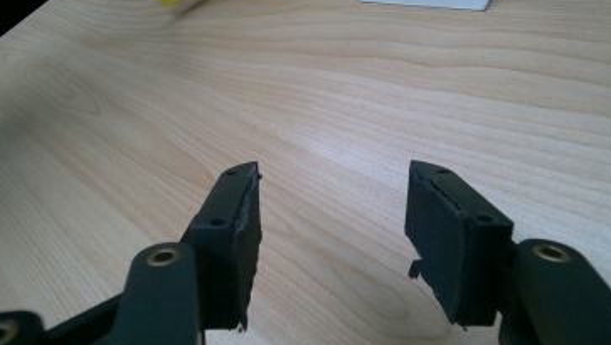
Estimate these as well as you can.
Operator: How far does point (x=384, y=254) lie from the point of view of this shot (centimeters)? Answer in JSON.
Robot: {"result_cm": 13.8}
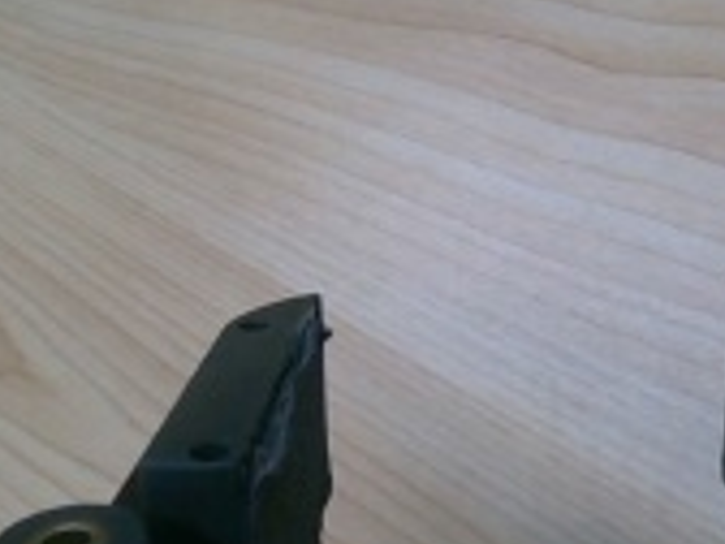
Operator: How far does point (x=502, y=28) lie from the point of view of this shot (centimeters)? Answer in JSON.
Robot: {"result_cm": 19.2}
